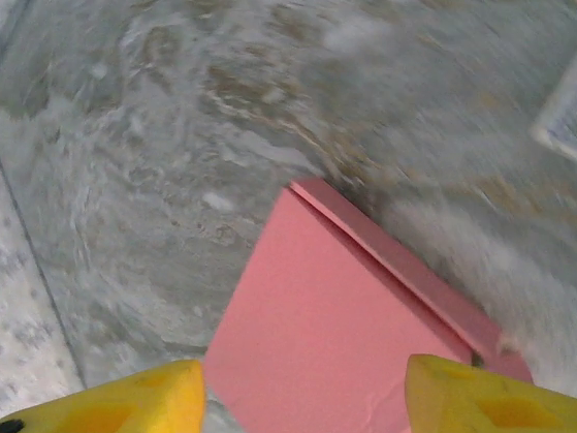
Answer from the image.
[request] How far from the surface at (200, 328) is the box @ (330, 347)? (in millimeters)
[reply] 180
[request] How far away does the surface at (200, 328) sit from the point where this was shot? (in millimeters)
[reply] 369
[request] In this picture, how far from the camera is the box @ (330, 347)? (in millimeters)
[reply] 225
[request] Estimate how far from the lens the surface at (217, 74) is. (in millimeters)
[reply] 278
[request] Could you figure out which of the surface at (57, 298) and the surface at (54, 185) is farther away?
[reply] surface at (57, 298)
